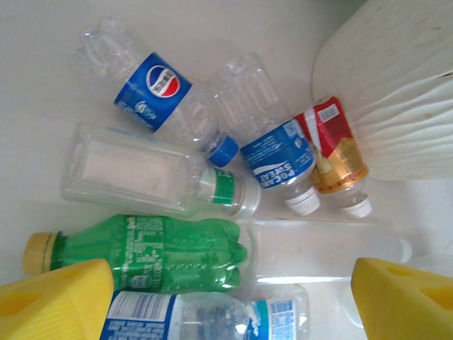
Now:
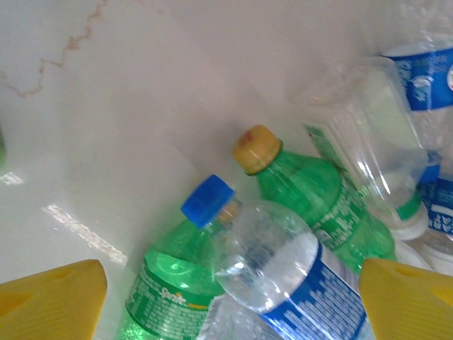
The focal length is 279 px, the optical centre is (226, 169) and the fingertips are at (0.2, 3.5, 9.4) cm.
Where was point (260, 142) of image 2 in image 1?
[31, 249]
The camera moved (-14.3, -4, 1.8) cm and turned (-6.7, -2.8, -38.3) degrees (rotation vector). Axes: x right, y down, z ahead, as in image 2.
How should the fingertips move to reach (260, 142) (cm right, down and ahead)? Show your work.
Same point in image 1: (31, 249)
Lens distortion: small
Without the rotation = (31, 249) rotated by (6.7, 2.8, 38.3) degrees = (53, 87)
Disparity in x = 53 - 260 = -207 px
Pixels from centre = 53 - 226 = -173 px
Depth = (focal length × move right - pixels from centre × move ahead) / disparity = (279 × (-14.3) - (-173) × 1.8) / (-207) = (-3989.7 - (-311.4)) / (-207) = -3678.3 / (-207) = 17.8 cm
Right of the camera = (x - centre x) × depth / focal length = (260 - 226) × 17.8 / 279 = 2.2 cm
Down from the camera = (y - centre y) × depth / focal length = (142 - 169) × 17.8 / 279 = -1.7 cm
From the fingertips = (right, down, depth) - fingertips = (2.2, -1.7, 17.8) - (0.2, 3.5, 9.4) = (2.0, -5.2, 8.4) cm
Between the fingers? no
